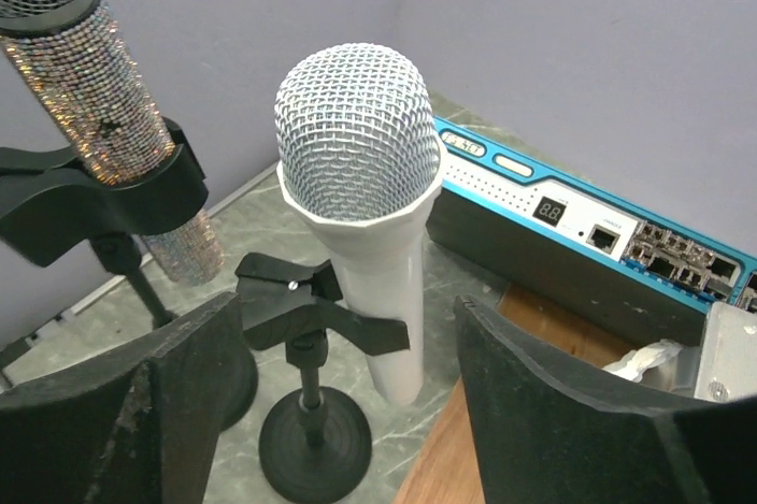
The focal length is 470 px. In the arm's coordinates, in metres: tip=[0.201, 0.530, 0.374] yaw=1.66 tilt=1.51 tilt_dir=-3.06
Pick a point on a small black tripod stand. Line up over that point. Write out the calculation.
Small black tripod stand: at (270, 291)
Spot straight below the gripper: (344, 486)
Error right in the picture ≈ -0.033 m
Error up in the picture ≈ 0.030 m
Picture right, in the arm's axes = (cos(yaw), sin(yaw)) = (cos(1.66), sin(1.66)) = (-0.089, 0.996)
Picture up, in the arm's axes = (-sin(yaw), cos(yaw)) = (-0.996, -0.089)
Move = error right · picture right + error up · picture up = -0.033 · (-0.089, 0.996) + 0.030 · (-0.996, -0.089) = (-0.027, -0.036) m
Goal = tip + move = (0.201, 0.530) + (-0.027, -0.036) = (0.174, 0.494) m
Length of the move = √((-0.027)² + (-0.036)²) = 0.045 m
Lined up before moving (within 0.02 m)? 0.045 ≥ 0.02, so no
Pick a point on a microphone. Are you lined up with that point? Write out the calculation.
Microphone: at (359, 171)
Spot straight below the gripper: (344, 486)
Error right in the picture ≈ 0.003 m
Error up in the picture ≈ 0.012 m
Picture right, in the arm's axes = (cos(yaw), sin(yaw)) = (cos(1.66), sin(1.66)) = (-0.089, 0.996)
Picture up, in the arm's axes = (-sin(yaw), cos(yaw)) = (-0.996, -0.089)
Move = error right · picture right + error up · picture up = 0.003 · (-0.089, 0.996) + 0.012 · (-0.996, -0.089) = (-0.012, 0.002) m
Goal = tip + move = (0.201, 0.530) + (-0.012, 0.002) = (0.189, 0.532) m
Length of the move = √((-0.012)² + 0.002²) = 0.012 m
Lined up (within 0.02 m)? 0.012 < 0.02, so yes
